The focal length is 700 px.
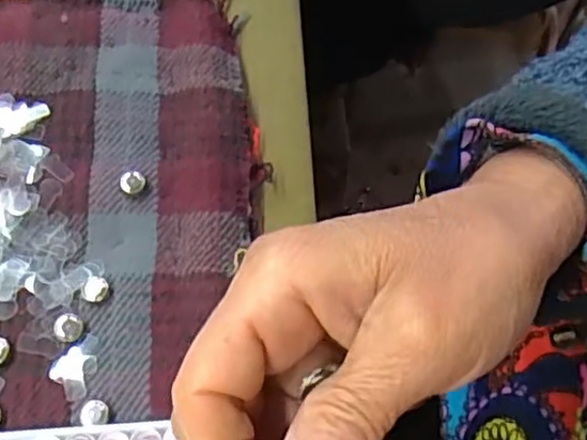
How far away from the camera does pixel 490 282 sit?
0.607 ft

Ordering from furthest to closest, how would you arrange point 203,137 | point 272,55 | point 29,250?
point 272,55, point 203,137, point 29,250

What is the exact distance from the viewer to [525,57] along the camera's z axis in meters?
1.374

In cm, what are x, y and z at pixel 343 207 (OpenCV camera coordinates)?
(8.4, -2.1, 118.1)

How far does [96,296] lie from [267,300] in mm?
118

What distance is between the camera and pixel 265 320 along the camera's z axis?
182 mm

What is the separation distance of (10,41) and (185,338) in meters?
0.176

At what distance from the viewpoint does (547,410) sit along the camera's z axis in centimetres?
34.8

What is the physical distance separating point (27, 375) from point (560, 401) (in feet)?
0.814

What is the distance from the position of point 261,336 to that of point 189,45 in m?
0.204

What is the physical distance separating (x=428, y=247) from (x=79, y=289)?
15.2 cm

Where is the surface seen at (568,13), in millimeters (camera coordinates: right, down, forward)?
(339, -255, 883)

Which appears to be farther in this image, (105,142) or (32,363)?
(105,142)

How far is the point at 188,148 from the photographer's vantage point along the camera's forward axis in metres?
0.316

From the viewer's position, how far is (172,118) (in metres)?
0.323

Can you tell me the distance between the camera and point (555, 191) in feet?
0.721

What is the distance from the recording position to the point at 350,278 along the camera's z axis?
0.603 ft

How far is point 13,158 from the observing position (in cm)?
30.4

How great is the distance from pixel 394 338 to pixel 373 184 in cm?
102.3

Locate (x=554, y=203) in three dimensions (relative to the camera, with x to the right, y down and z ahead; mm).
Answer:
(79, -5, 216)

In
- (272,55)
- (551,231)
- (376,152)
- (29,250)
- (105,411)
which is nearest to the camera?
(551,231)

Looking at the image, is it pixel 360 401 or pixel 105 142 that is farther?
pixel 105 142

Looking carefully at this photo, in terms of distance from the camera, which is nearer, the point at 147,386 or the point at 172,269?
the point at 147,386
